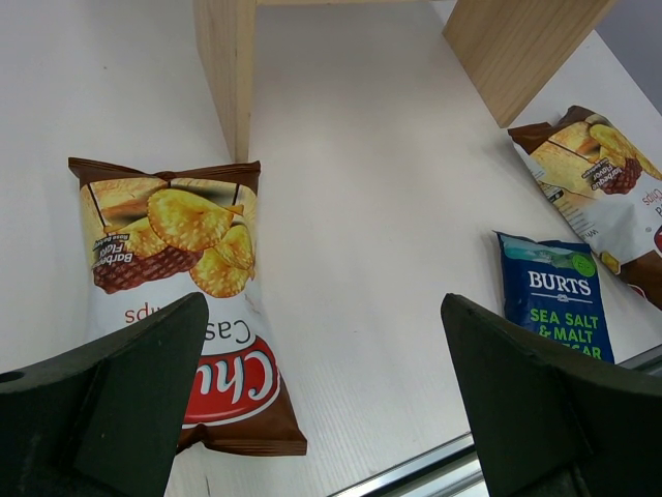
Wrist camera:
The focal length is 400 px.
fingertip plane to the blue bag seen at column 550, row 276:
19 cm
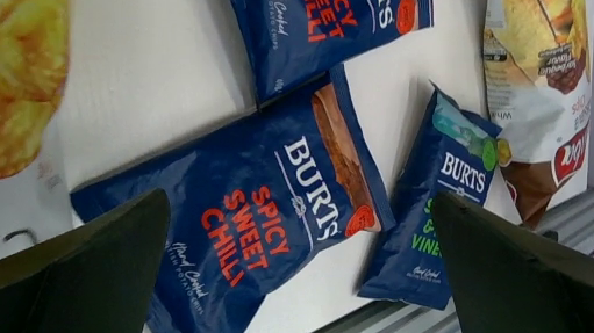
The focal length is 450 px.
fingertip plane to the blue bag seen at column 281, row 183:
9 cm
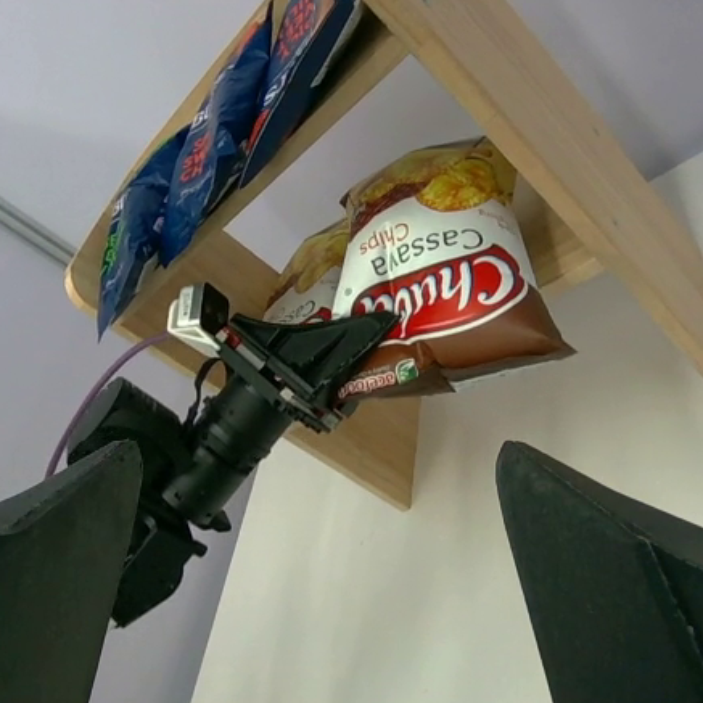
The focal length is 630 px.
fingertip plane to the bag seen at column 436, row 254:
25 cm
